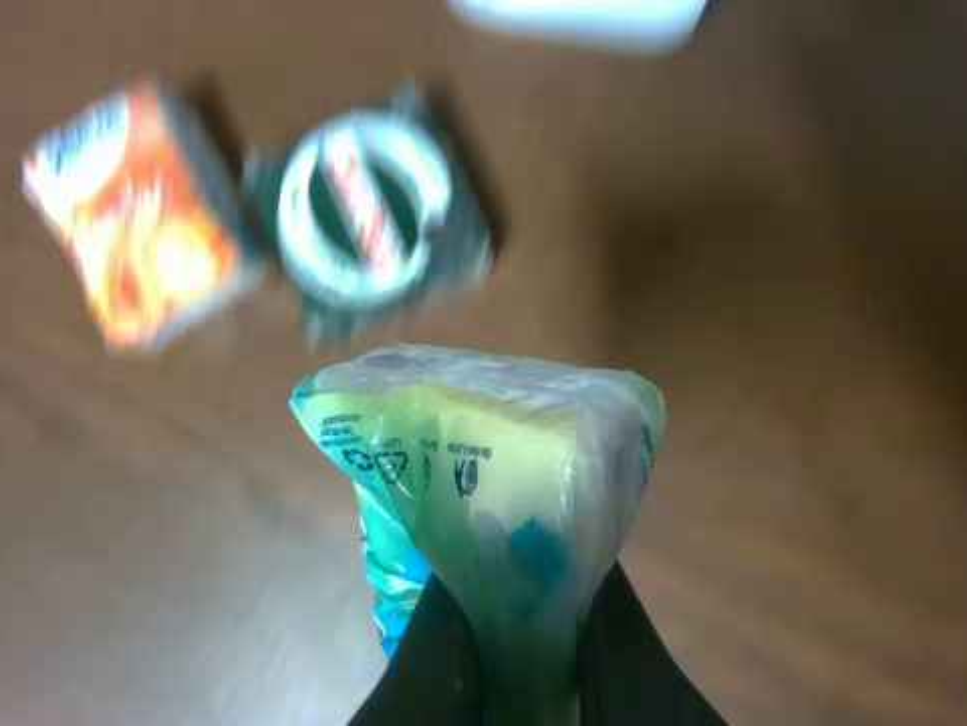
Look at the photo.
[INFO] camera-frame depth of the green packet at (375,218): 21.1 cm
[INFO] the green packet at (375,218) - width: 6.6 cm
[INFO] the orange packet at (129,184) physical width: 5.7 cm
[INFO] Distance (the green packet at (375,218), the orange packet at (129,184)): 7.9 cm
